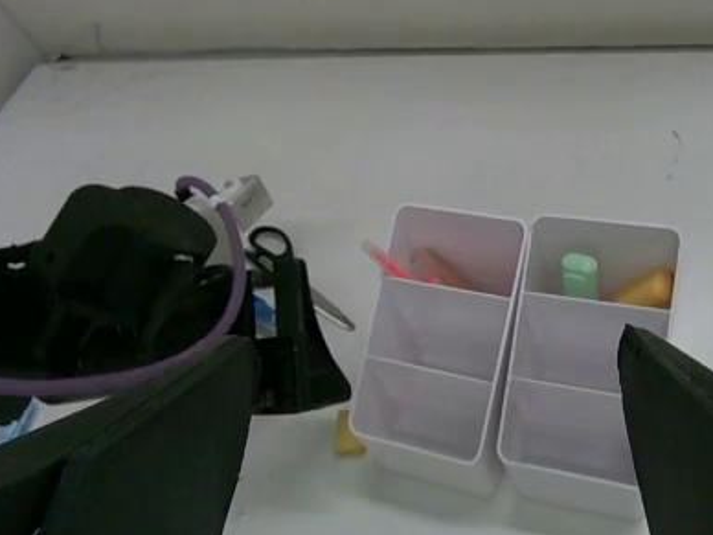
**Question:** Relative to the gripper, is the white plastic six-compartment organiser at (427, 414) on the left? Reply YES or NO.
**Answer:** YES

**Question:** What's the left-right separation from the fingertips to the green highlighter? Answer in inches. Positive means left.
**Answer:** -3.2

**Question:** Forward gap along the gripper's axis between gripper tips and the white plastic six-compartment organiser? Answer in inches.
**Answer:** 6.6

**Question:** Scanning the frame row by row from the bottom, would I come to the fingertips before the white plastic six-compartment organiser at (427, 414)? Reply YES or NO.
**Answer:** NO

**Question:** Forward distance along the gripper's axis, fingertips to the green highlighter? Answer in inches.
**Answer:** 8.2

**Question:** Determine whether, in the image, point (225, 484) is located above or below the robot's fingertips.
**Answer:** below

